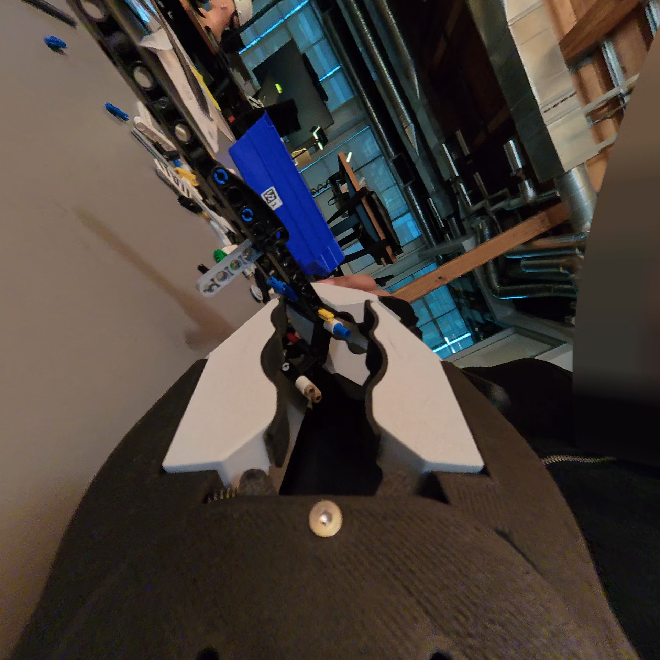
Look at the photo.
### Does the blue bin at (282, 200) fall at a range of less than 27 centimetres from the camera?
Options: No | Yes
No

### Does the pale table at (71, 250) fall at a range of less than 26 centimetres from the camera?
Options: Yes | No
Yes

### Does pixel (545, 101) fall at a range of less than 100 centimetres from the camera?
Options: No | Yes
No

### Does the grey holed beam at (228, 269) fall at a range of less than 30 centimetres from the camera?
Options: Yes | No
Yes

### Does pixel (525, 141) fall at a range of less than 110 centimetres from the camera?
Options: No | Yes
No

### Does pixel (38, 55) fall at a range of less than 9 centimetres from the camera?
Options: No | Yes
No

